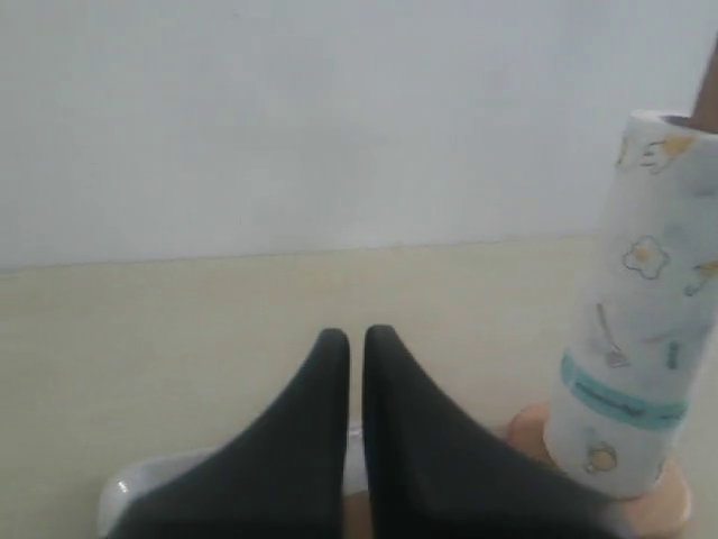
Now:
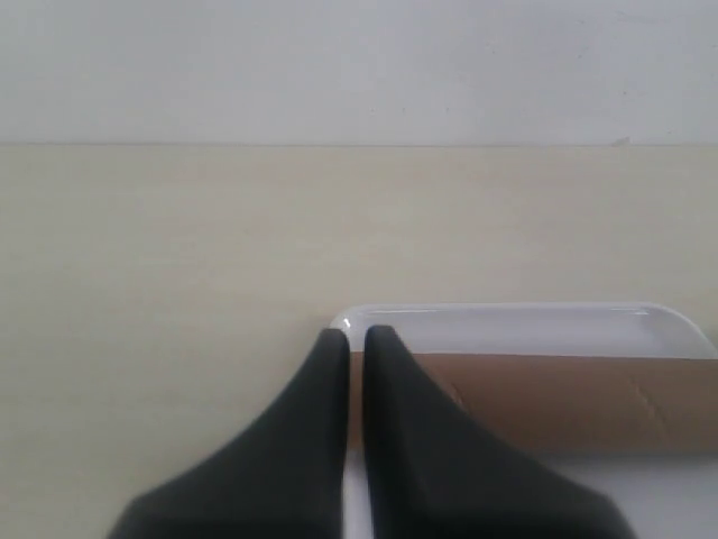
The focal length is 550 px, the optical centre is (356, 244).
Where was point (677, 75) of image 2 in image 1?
[435, 192]
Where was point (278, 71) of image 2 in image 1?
[49, 193]
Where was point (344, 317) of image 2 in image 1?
[118, 481]
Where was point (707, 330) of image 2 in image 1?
hidden
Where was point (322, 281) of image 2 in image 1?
[94, 436]
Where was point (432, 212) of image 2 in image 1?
[224, 336]
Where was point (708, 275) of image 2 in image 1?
[469, 376]
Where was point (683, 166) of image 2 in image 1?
[449, 269]
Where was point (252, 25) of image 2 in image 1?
[16, 148]
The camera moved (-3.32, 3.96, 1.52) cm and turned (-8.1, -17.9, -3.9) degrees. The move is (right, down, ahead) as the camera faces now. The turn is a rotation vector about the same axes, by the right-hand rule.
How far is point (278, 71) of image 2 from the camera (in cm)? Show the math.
In image 1: (49, 193)
Lens distortion: small
Corrected for the turn = (49, 193) rotated by (8.1, 17.9, 3.9) degrees = (248, 109)
Shift in y = 109 - 71 = 38 px
Pixels from centre = 109 - 244 = -135 px
Depth = (focal length * move down - pixels from centre * move ahead) / shift = (550 * 3.96 - (-135) * 1.52) / 38 = (2178 - (-205.2)) / 38 = 2383.2 / 38 = 62.7 cm
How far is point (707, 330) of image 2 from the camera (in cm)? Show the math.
In image 1: hidden, so can't triangulate
Estimated depth: about 40.4 cm
